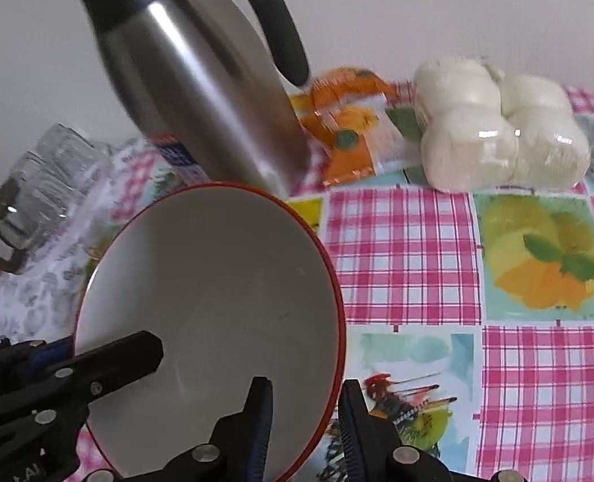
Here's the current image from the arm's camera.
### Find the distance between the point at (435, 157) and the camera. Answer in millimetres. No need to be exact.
Approximately 244 millimeters.

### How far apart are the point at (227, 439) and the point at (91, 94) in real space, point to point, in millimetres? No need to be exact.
I'd say 571 millimeters.

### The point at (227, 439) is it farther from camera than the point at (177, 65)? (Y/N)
N.

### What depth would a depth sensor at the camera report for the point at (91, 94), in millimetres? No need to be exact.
Around 458 millimeters.

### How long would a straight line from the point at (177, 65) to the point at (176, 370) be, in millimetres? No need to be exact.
Around 197 millimeters.

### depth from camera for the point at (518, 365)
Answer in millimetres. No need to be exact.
I'd estimate 188 millimeters.

